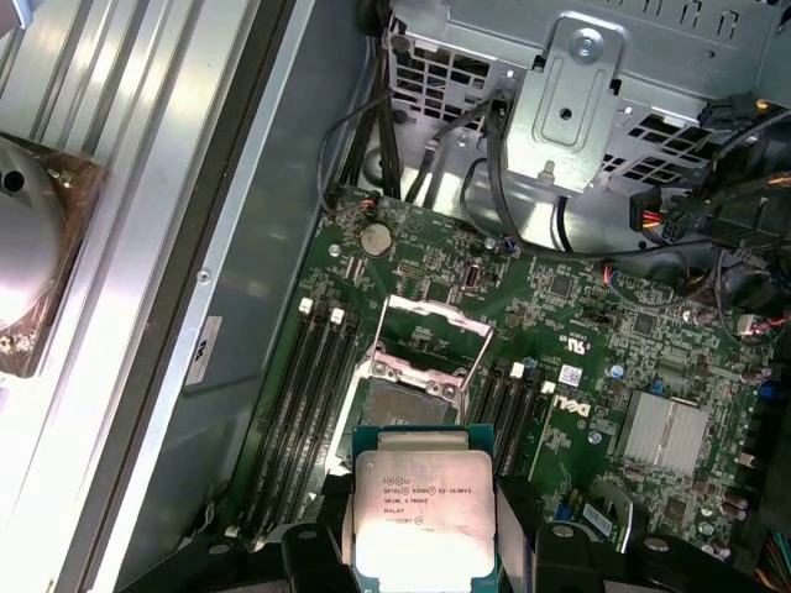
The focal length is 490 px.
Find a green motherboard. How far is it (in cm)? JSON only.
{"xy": [600, 392], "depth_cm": 31.1}
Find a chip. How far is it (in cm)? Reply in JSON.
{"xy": [644, 324], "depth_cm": 31.3}
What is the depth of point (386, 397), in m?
0.31
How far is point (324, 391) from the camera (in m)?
0.31
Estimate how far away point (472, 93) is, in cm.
28.2
